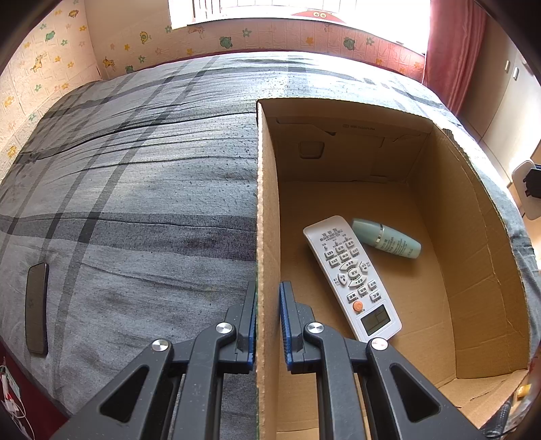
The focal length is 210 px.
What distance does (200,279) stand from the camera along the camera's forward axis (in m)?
0.193

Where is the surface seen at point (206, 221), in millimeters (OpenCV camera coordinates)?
(-68, -15, 229)

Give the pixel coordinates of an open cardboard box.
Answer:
[267, 210]

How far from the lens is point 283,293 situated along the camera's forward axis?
10.9 centimetres

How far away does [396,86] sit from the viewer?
0.503 m

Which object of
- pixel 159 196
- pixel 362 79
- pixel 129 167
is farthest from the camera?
pixel 362 79

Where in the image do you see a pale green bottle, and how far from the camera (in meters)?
(387, 237), 0.187 meters

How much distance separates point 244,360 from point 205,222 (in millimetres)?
182

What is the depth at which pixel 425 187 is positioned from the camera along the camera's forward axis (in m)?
0.211

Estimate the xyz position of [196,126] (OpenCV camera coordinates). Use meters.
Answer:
(-0.133, -0.204, 0.342)

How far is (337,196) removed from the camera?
24.3cm

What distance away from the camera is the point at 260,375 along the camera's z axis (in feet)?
0.217

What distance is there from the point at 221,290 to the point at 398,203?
0.240 meters

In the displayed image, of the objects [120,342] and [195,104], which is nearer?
[120,342]

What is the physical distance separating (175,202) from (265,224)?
18.4cm

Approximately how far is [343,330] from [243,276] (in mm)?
107

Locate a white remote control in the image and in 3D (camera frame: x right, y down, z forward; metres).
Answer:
(352, 278), at (0.076, 0.039, 0.173)

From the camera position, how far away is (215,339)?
72 mm

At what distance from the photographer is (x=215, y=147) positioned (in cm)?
30.1

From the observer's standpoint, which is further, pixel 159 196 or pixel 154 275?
pixel 159 196
